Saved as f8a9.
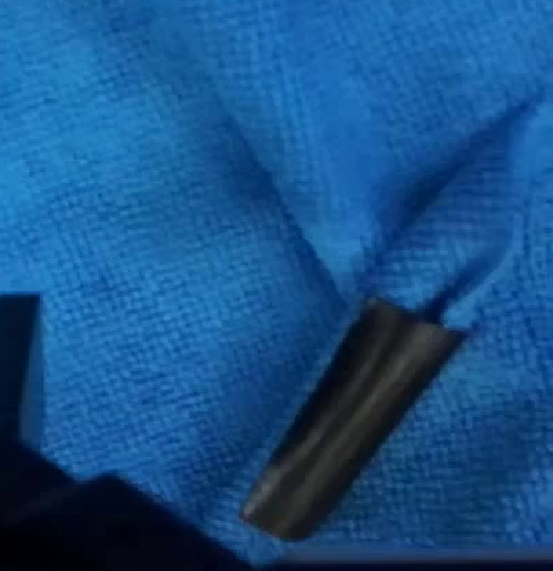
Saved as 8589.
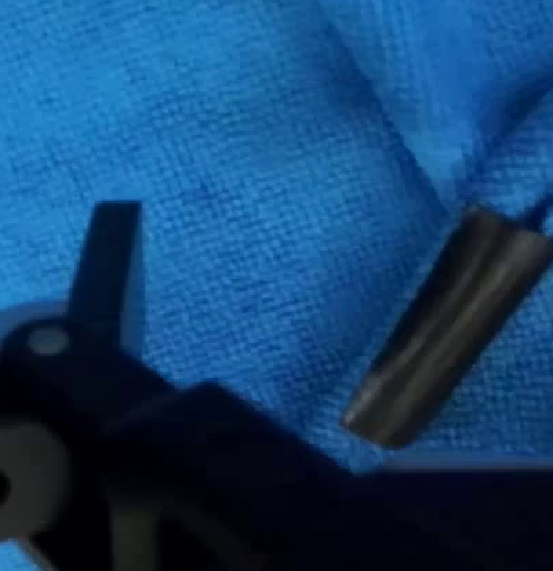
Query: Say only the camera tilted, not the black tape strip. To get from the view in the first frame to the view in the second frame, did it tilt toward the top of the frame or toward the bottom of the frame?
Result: toward the bottom of the frame
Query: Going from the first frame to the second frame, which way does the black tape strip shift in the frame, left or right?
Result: right
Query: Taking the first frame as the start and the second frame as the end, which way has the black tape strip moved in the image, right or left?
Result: right
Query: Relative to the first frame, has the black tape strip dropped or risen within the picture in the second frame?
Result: risen
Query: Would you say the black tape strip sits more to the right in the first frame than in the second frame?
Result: no
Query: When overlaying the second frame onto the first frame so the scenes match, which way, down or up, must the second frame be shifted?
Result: down
